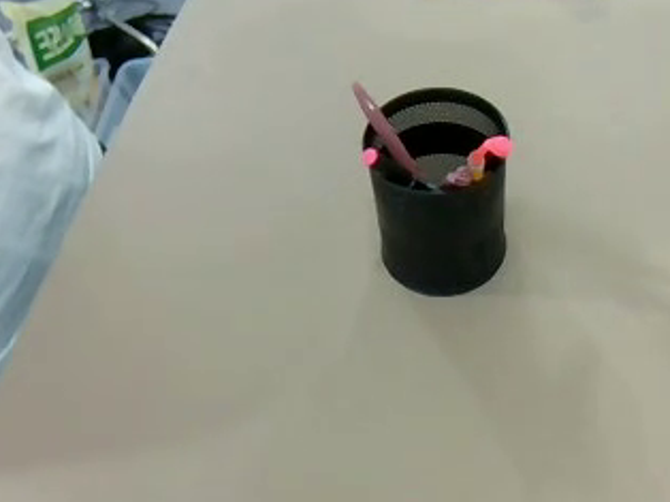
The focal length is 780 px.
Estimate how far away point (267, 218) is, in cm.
54.4
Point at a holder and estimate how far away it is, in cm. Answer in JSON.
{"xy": [440, 195], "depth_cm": 39.8}
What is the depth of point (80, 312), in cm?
53.9
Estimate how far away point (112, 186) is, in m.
0.595
